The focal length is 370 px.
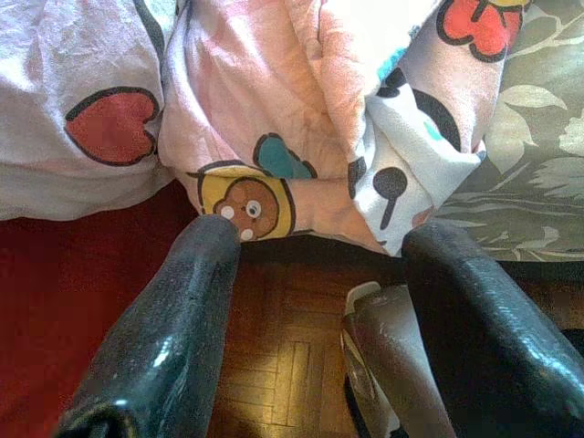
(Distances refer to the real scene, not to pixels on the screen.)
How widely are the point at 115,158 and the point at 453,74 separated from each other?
222 millimetres

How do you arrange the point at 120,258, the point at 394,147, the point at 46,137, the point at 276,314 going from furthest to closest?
1. the point at 276,314
2. the point at 120,258
3. the point at 46,137
4. the point at 394,147

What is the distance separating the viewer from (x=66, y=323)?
0.335 m

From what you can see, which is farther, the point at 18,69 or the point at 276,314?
the point at 276,314

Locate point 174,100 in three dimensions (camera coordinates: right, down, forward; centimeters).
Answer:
(-7.7, -7.9, 24.2)

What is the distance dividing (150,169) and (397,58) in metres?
0.201

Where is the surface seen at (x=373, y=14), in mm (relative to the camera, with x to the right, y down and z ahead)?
(41, -102, 178)

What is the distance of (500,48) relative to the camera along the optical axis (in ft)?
0.651

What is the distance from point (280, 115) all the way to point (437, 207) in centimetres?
11.2

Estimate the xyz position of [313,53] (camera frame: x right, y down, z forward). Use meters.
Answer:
(0.012, -0.088, 0.191)

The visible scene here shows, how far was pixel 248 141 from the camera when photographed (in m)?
0.245

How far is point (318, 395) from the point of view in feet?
1.862

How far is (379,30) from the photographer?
0.572ft

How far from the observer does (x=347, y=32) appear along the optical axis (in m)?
0.177

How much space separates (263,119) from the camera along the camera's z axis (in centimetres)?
23.8

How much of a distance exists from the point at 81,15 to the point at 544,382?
0.260 m

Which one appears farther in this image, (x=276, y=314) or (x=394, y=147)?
(x=276, y=314)

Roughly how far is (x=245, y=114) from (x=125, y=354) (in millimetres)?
203

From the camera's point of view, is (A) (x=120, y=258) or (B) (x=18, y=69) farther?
(A) (x=120, y=258)

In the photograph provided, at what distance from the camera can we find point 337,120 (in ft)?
0.578

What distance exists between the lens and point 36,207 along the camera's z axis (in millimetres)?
248

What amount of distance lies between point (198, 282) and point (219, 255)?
1.3 cm

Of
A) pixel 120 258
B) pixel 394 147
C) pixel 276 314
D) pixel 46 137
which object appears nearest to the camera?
pixel 394 147
